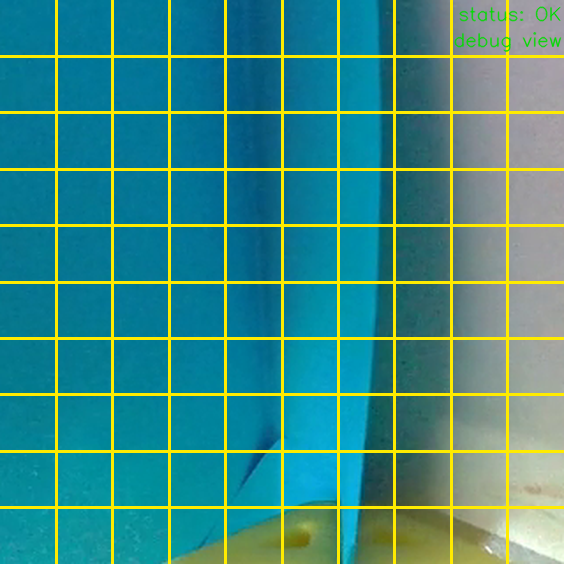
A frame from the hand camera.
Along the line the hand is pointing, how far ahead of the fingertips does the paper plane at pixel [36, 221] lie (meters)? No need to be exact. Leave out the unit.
0.01
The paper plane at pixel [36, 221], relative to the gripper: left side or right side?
left
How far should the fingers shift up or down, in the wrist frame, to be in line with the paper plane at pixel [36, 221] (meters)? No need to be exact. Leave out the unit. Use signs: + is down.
-0.04
